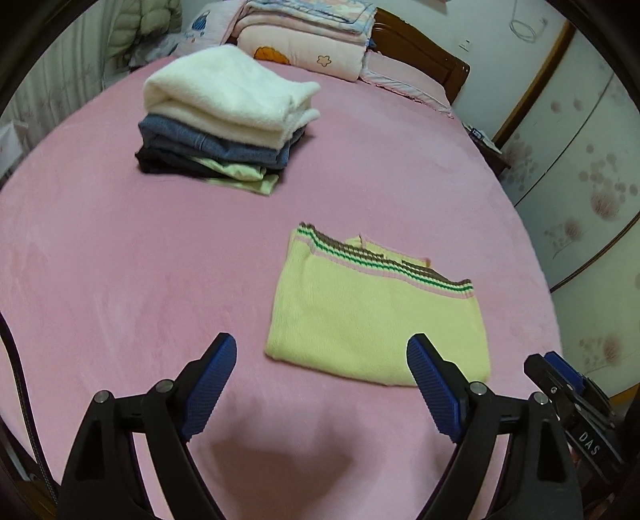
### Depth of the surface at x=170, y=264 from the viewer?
Close to 267 millimetres.

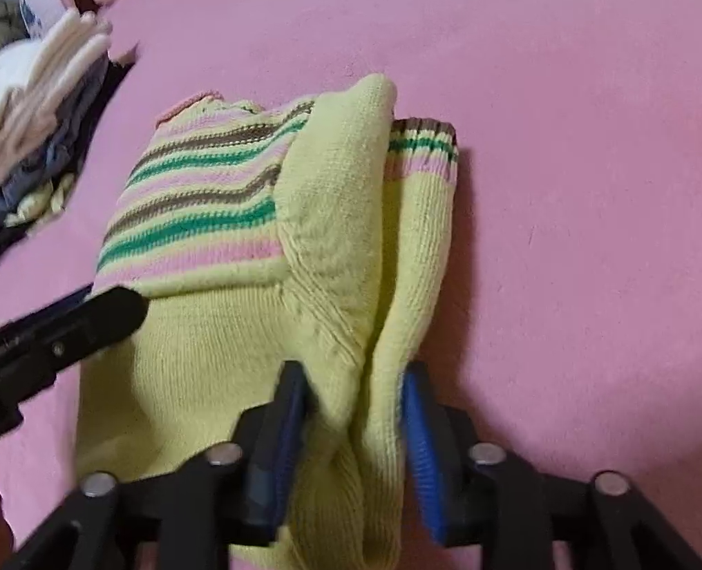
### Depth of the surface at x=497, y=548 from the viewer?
Close to 54 millimetres.

